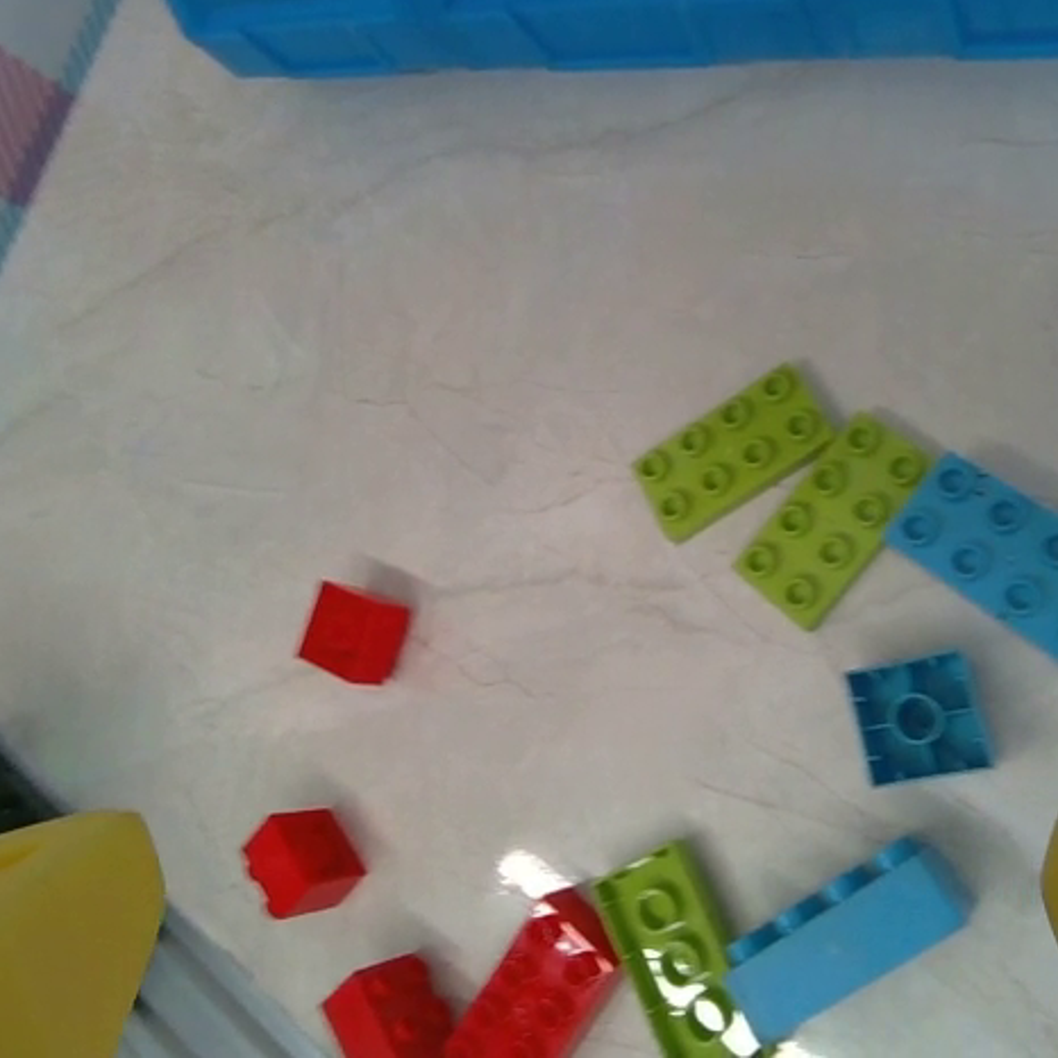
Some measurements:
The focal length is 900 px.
To tow the blue square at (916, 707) over to the lime green brick at (739, 450), which way should the robot drag it, left or right?
A. right
B. left
Answer: B. left
Which has less clearance from the photo's bottom edge, the long blue brick at (884, 911) or the lime green brick at (739, 450)?
A. the long blue brick
B. the lime green brick
Answer: A. the long blue brick
If the arm adds an item to the left end of the row formed by the lime green brick at (739, 450) and the blue square, which one does it go next to, the blue square or the lime green brick at (739, 450)?
A. the lime green brick
B. the blue square
Answer: A. the lime green brick
Cutting the print down the middle and keeping only the left piece, would you still have most of the long blue brick at (884, 911)?
A. yes
B. no
Answer: B. no
